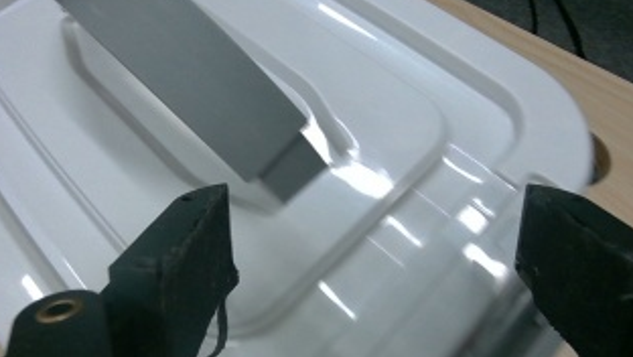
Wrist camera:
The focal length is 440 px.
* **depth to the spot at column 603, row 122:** 290 millimeters.
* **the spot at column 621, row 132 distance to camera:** 285 millimeters.
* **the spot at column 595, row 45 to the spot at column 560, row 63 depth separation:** 859 millimeters.
